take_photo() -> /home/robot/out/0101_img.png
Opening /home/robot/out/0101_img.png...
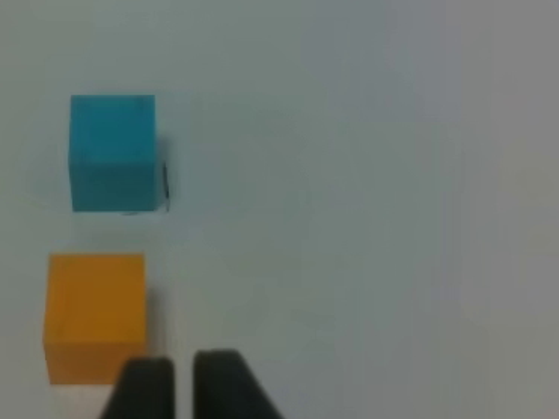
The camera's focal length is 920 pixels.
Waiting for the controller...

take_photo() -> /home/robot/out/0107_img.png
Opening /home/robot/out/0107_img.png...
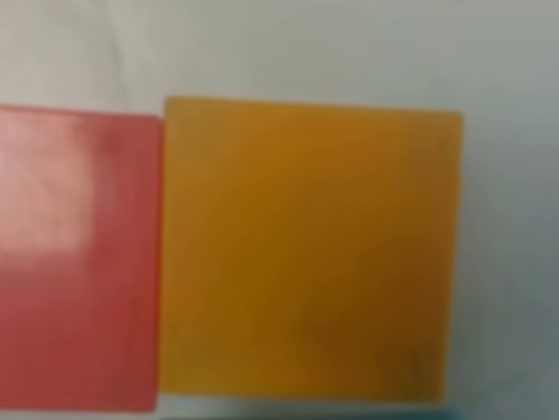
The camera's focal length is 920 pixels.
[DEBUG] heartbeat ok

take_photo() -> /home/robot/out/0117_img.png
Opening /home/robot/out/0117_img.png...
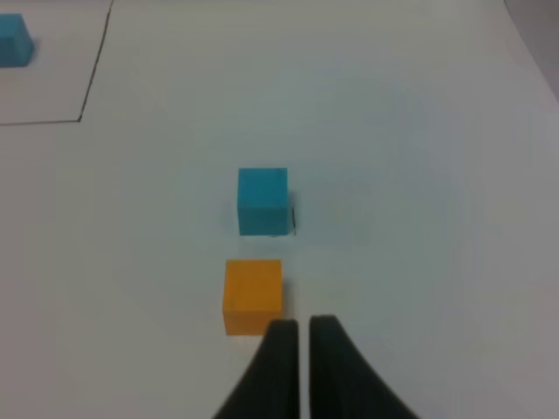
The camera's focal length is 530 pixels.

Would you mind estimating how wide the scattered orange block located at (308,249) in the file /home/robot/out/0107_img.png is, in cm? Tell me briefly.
Maybe 4.0 centimetres.
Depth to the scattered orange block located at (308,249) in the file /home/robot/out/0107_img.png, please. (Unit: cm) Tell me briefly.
About 12.4 centimetres from the camera.
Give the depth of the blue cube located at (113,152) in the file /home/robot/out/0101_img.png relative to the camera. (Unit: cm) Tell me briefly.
41.6 centimetres or so.
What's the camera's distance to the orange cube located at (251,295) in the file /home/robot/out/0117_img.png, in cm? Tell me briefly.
About 36.6 centimetres from the camera.
